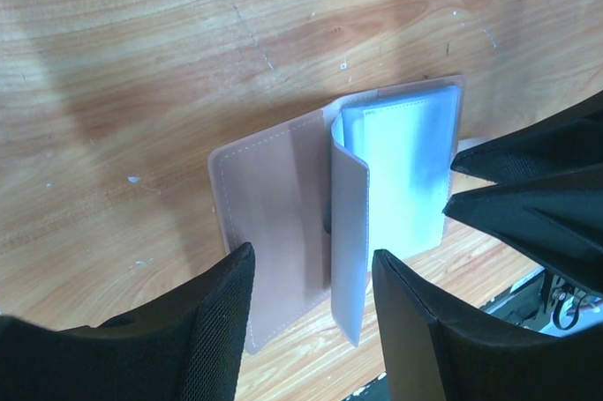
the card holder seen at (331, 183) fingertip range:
49 mm
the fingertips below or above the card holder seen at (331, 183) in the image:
below
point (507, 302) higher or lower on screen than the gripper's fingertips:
lower
